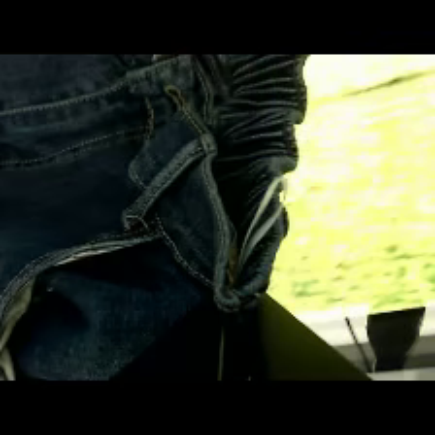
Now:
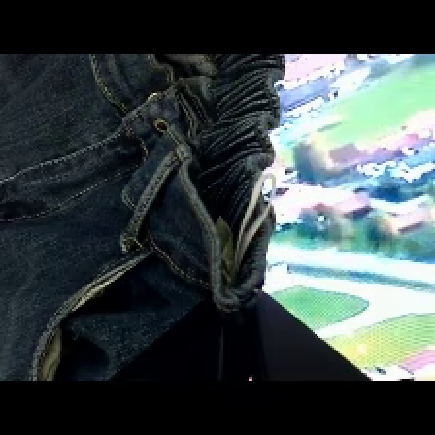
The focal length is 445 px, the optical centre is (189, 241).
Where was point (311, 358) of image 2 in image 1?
on the gripper
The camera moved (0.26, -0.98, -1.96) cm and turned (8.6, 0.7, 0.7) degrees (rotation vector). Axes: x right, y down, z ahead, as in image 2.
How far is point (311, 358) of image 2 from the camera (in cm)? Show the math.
Match in image 1: it moves with the camera, so can't triangulate
Estimated depth ≈ 10.8 cm
